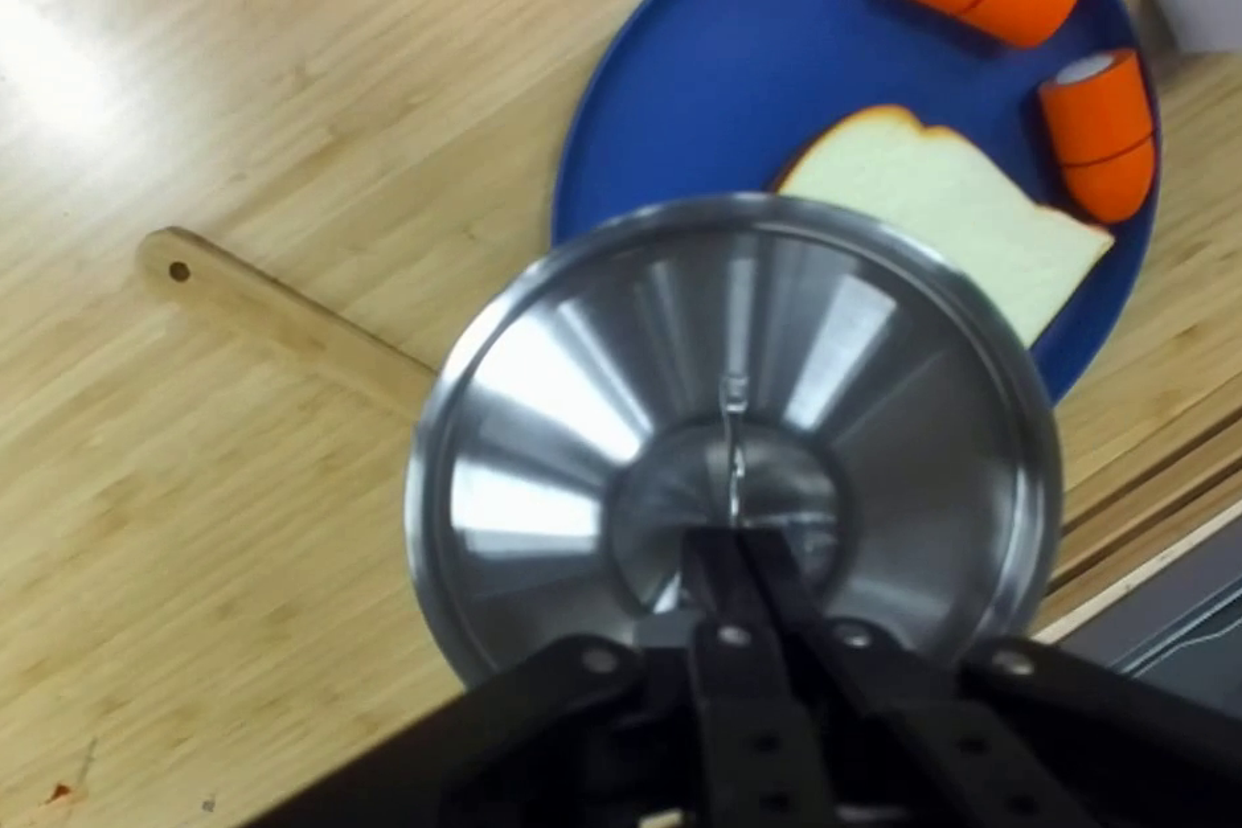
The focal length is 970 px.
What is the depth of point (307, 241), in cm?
37.0
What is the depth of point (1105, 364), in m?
0.440
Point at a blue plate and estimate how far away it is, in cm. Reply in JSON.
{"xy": [730, 78], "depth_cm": 36.5}
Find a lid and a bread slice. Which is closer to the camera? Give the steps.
Lid: pixel (742, 336), depth ~ 18.4 cm
Bread slice: pixel (889, 167), depth ~ 36.9 cm
Comparison: 18.4 < 36.9
Closer to the camera: lid
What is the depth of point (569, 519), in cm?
19.1
